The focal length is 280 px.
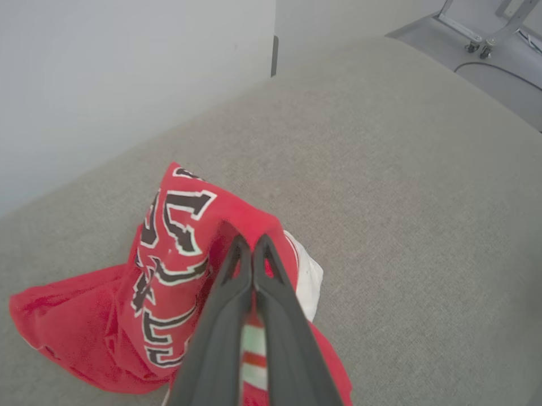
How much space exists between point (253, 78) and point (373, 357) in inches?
23.42

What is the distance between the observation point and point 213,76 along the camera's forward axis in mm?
563

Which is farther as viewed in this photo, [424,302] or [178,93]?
[178,93]

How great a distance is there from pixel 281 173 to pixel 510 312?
0.968 feet

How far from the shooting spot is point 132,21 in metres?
0.391

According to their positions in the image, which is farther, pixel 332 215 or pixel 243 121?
pixel 243 121

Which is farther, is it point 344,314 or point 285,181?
point 285,181

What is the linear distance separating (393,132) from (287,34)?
465 mm

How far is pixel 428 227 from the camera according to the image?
32.8cm

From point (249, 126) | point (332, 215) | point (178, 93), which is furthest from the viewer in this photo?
point (178, 93)

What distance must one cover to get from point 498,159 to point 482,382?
0.309 metres

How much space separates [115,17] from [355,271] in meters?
0.454

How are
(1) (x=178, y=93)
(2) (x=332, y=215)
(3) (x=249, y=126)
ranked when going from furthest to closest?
(1) (x=178, y=93)
(3) (x=249, y=126)
(2) (x=332, y=215)

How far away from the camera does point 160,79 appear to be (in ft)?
1.590

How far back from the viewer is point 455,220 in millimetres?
340

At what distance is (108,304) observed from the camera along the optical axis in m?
0.221

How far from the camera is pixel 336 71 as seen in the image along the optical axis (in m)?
0.472

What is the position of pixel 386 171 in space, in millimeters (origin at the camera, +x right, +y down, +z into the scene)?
(148, -41, 363)

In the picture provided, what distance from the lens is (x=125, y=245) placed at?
27.5cm

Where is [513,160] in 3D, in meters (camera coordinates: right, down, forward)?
(0.359, -0.063, 0.414)

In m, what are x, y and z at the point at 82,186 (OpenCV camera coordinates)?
(-0.227, -0.020, 0.319)

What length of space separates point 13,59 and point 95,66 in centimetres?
10.0

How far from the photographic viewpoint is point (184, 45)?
1.554ft
